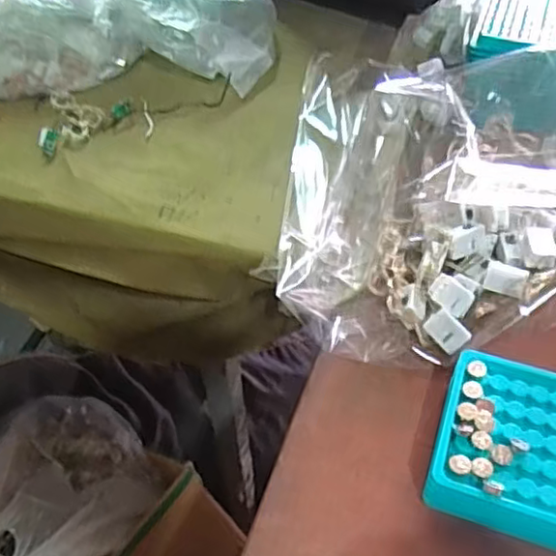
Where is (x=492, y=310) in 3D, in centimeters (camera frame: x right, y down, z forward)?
(14.7, 2.3, 45.0)

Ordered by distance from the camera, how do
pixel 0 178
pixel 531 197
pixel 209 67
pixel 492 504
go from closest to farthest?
pixel 492 504
pixel 531 197
pixel 0 178
pixel 209 67

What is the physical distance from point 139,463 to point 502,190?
47.4cm

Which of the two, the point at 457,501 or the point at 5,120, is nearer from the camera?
the point at 457,501

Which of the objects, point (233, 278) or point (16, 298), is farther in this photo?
point (16, 298)

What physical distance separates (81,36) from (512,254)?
0.449 m

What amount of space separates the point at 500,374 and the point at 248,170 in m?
0.246

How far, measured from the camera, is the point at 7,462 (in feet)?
2.106

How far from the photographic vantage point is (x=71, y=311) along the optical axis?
62.6 cm

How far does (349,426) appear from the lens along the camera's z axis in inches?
15.70

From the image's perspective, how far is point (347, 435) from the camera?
0.395 meters

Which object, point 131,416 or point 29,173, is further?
point 131,416

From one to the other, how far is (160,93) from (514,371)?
0.390 m

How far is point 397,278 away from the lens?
456mm

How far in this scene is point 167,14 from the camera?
581 mm

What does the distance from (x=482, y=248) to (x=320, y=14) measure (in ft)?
1.077

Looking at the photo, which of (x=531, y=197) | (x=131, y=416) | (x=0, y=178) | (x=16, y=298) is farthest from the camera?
(x=131, y=416)

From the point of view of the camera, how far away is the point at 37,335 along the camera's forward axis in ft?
4.346

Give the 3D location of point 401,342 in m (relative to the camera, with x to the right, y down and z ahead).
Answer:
(0.085, 0.045, 0.446)

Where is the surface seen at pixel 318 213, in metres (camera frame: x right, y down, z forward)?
(0.029, -0.047, 0.470)

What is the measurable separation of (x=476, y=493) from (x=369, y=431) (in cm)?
7.7

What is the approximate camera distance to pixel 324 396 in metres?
0.413

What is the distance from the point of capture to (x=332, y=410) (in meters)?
0.407
